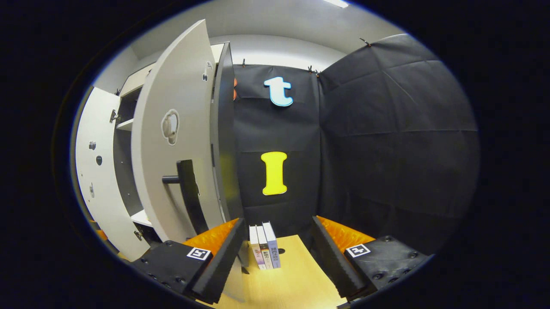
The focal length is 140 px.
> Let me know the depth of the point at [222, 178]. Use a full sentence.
From where the picture was taken, the point at [222, 178] is about 33.1 centimeters away.
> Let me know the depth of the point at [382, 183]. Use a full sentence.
From where the picture was taken, the point at [382, 183] is about 48.0 centimeters away.
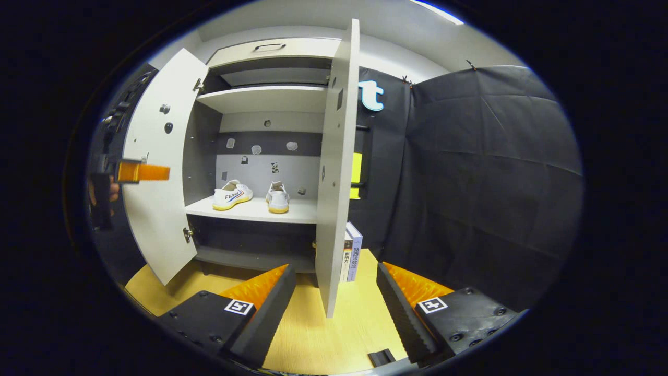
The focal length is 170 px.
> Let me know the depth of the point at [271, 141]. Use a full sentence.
From where the picture was taken, the point at [271, 141] is about 65.2 centimeters away.
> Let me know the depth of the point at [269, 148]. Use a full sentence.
From where the picture was taken, the point at [269, 148] is about 65.7 centimeters away.
